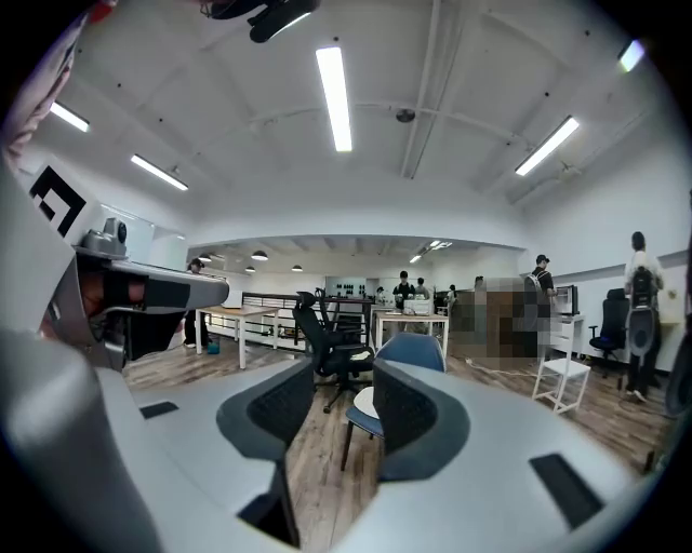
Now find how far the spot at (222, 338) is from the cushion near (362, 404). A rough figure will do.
316 cm

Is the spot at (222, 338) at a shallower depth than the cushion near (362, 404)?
no

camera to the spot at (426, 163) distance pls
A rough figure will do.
231 cm

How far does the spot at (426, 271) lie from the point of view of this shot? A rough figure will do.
544 cm

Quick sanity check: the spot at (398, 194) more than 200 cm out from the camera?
yes

